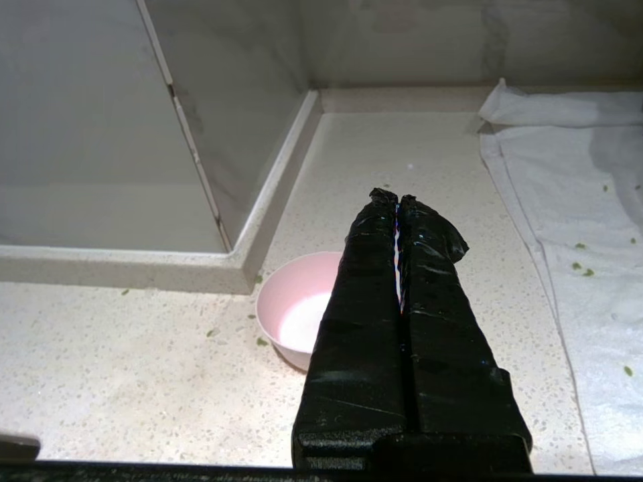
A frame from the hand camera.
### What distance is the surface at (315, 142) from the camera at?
0.690 metres, roughly.

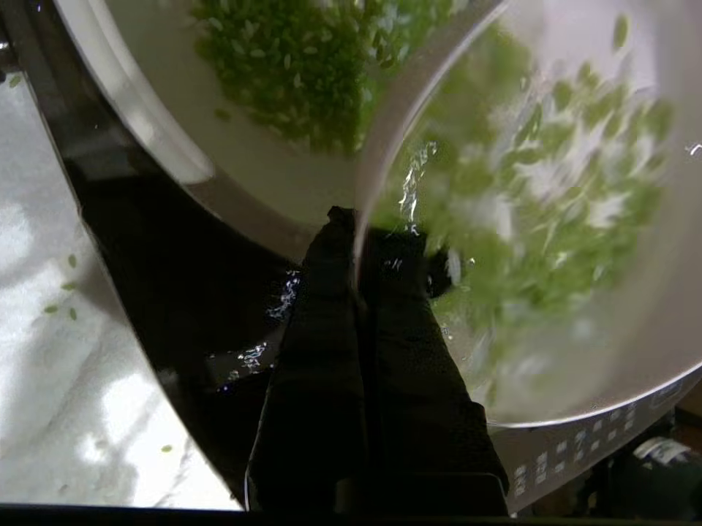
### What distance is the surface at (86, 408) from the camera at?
0.301 metres, roughly.

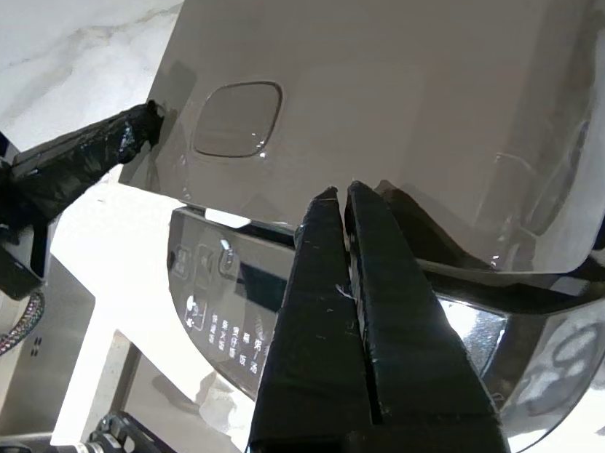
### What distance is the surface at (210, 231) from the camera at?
0.257 metres, roughly.

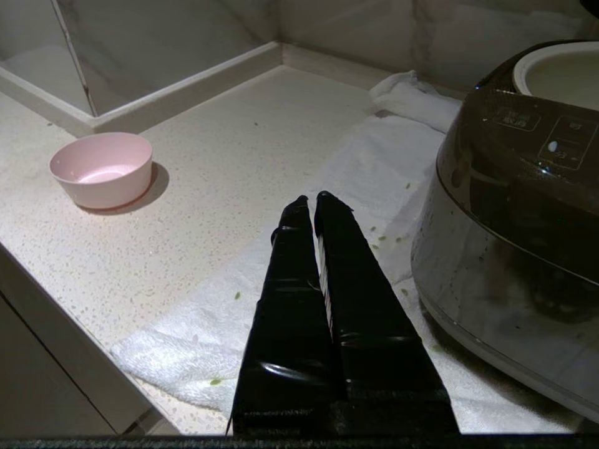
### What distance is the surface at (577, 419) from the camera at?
0.290 metres, roughly.

